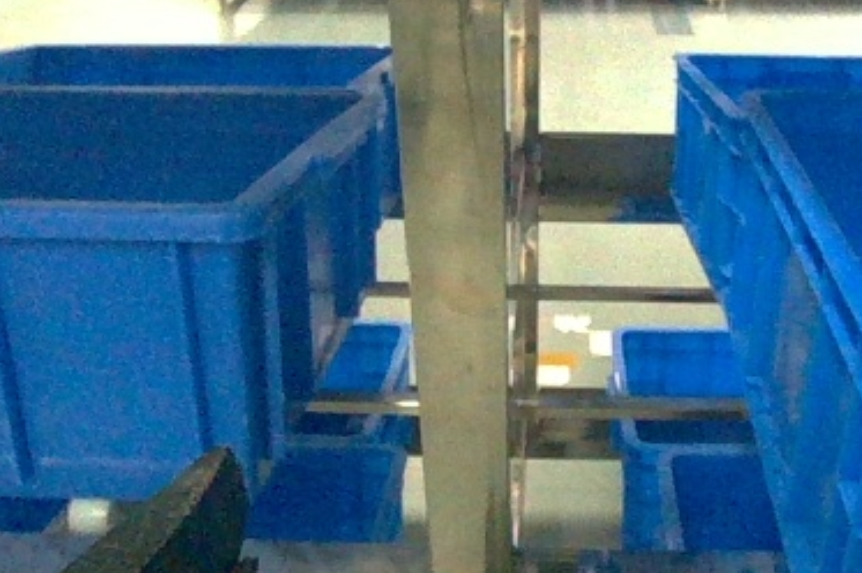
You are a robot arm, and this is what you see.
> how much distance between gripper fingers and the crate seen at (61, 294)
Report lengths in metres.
0.444 metres
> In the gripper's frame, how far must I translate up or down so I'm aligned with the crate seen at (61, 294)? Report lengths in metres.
down 0.187 metres
